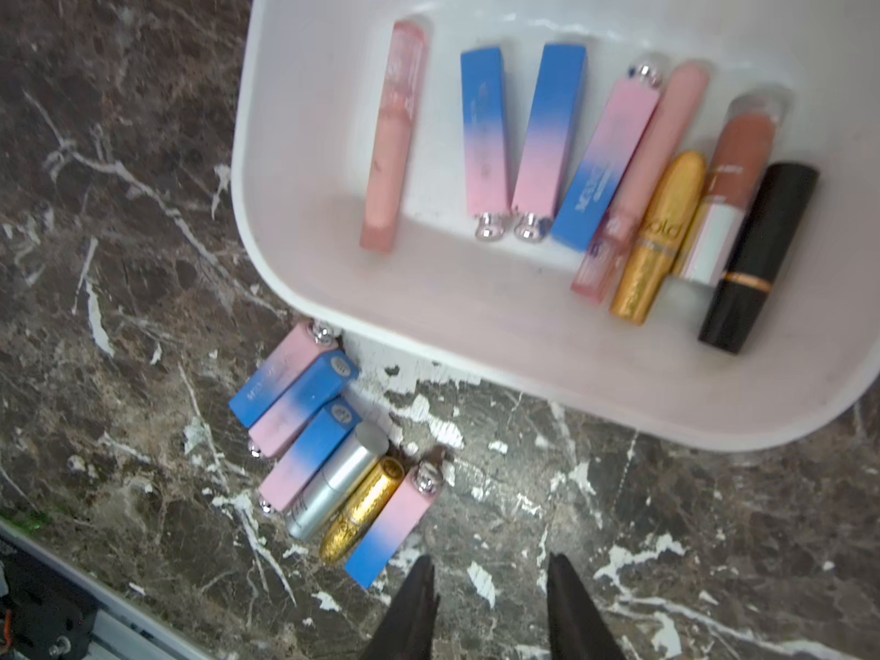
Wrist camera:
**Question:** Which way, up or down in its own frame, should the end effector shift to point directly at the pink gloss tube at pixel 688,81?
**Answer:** up

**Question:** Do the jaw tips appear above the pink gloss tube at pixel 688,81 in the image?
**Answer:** no

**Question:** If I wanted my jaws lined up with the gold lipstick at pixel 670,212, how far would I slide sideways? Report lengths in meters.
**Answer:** 0.079 m to the right

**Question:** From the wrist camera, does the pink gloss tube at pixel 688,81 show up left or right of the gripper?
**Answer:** right

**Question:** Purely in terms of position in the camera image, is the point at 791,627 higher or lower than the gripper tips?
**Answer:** lower

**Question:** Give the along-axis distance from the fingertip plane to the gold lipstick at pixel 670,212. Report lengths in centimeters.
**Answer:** approx. 10.6 cm

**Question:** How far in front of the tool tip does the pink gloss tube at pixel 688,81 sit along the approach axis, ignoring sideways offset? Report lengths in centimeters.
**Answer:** approx. 12.7 cm

